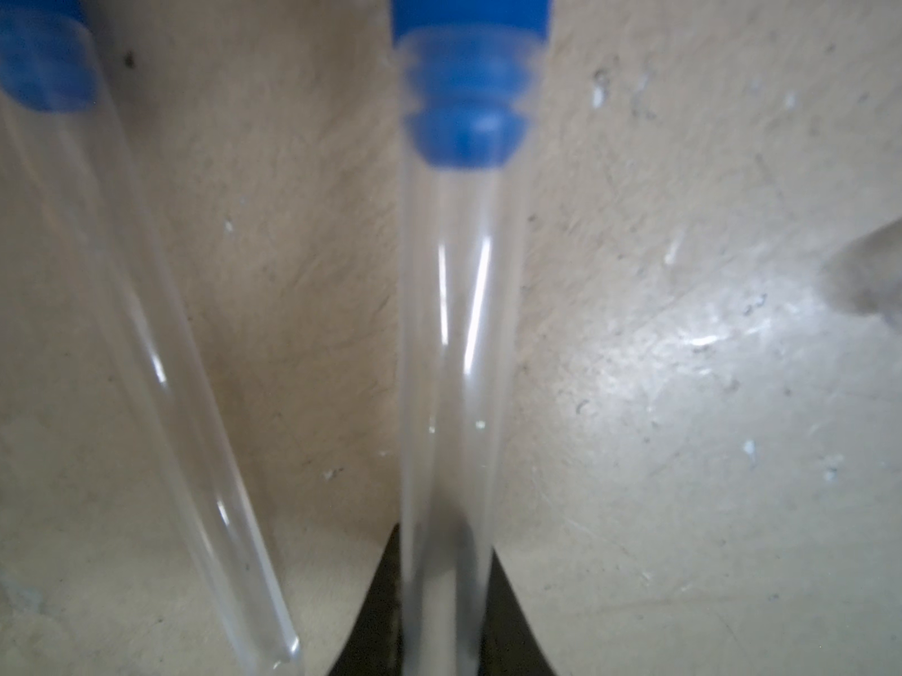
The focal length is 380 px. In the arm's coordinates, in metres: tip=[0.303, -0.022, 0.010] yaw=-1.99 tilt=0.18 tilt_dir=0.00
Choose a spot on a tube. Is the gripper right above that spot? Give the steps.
Tube: pixel (35, 43)
Going straight down, the gripper lands at: (439, 541)
Error right in the image: about -0.060 m
Error up in the image: about 0.100 m
Image right, in the arm's axes = (cos(yaw), sin(yaw)) = (cos(-1.99), sin(-1.99)) = (-0.407, -0.913)
Image up, in the arm's axes = (-sin(yaw), cos(yaw)) = (0.913, -0.407)
Move = error right * image right + error up * image up = -0.060 * (-0.407, -0.913) + 0.100 * (0.913, -0.407) = (0.116, 0.014) m
New position = tip + move = (0.303, -0.022) + (0.116, 0.014) = (0.419, -0.008) m
Length of the move = sqrt(0.116^2 + 0.014^2) = 0.117 m
Lined up (within 0.02 m)? 0.117 >= 0.02, so no
